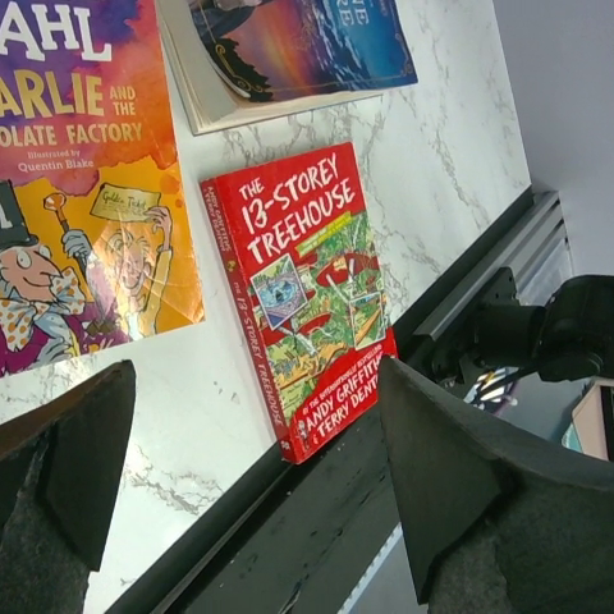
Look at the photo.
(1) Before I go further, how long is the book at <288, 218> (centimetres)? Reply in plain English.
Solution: I make the book at <288, 218> about 19.5 cm.
